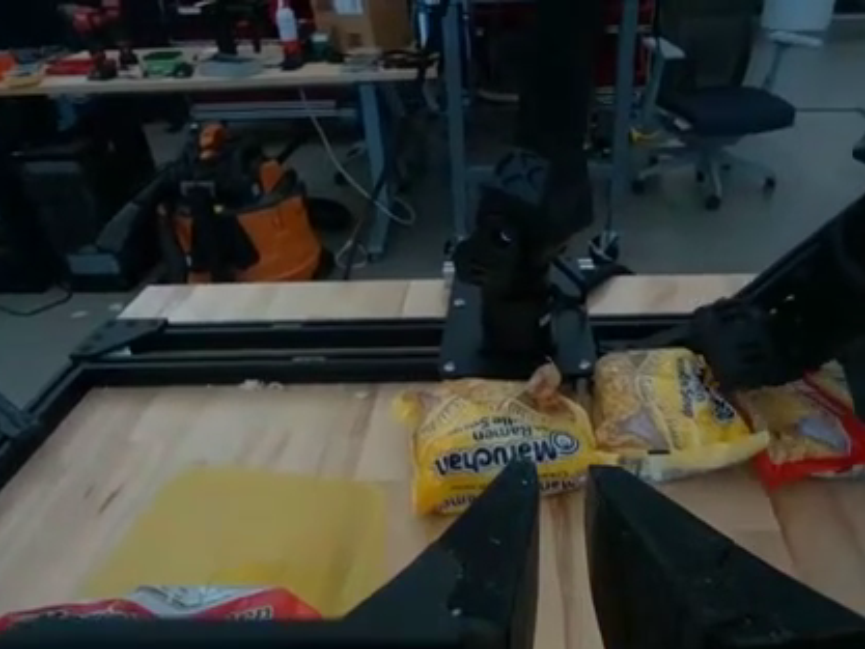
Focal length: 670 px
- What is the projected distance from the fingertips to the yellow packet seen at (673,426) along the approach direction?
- 0.291 m.
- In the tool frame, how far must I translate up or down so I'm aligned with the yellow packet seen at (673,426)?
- Down by 0.116 m.
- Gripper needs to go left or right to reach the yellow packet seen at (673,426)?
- Right.
